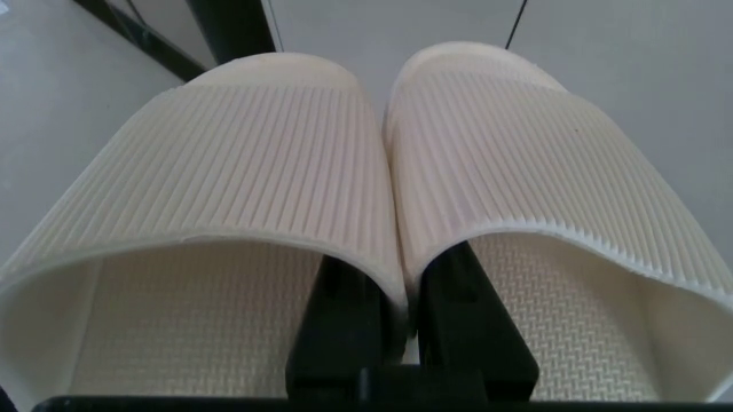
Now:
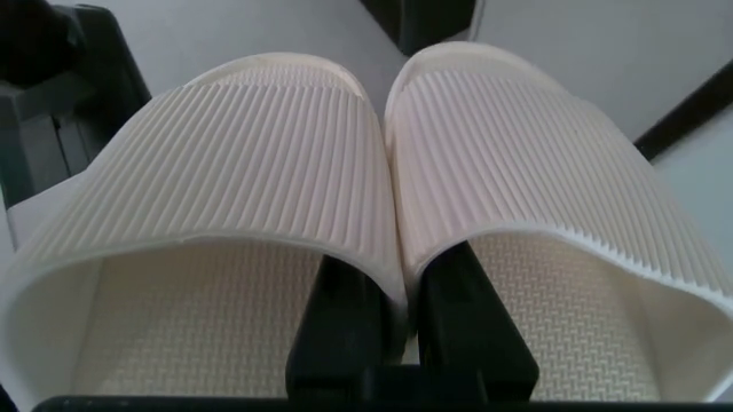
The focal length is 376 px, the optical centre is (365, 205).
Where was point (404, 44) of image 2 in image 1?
hidden
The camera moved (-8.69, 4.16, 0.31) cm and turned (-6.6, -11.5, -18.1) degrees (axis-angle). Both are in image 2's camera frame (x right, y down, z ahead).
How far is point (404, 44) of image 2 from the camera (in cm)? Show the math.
Match in image 1: hidden, so can't triangulate
Estimated depth ~ 84.3 cm
